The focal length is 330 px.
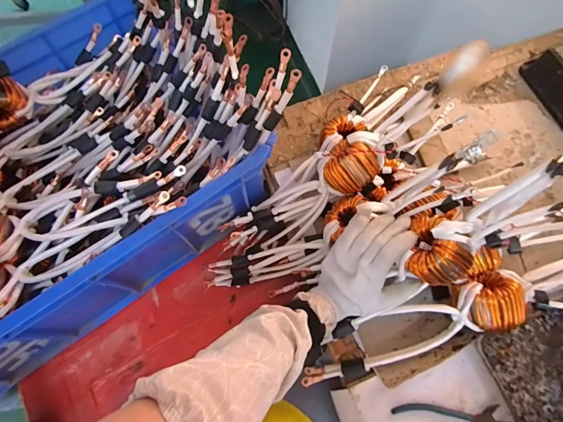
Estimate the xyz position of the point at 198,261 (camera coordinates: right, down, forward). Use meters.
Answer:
(-0.151, 0.092, 0.593)

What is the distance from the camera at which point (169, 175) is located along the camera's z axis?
44.6 cm

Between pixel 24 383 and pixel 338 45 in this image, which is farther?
pixel 338 45

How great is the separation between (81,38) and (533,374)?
88.4cm

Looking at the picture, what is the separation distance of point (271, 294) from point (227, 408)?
29.2 centimetres

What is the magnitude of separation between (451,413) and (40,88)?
2.671 ft

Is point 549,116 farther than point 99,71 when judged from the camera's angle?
Yes

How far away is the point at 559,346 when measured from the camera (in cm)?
48.4

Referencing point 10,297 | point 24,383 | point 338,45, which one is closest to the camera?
point 10,297

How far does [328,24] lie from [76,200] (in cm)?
122.8

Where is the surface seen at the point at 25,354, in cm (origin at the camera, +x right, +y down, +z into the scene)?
(-40.0, 22.4, 50.1)

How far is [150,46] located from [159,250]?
33.8cm

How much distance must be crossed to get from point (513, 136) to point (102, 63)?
29.85 inches

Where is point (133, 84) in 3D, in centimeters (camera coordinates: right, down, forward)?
(-25.8, -22.1, 56.4)

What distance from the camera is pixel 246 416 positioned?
28.1 cm

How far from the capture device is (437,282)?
1.424ft

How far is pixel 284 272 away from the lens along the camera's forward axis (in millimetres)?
551

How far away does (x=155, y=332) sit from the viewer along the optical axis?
55.9 cm

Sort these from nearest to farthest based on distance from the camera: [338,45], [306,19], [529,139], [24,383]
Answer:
[24,383] < [529,139] < [338,45] < [306,19]

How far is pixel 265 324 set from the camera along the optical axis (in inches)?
14.25

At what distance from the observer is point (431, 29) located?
46.80 inches

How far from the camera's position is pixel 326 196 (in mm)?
518

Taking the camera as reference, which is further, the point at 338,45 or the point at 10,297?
the point at 338,45
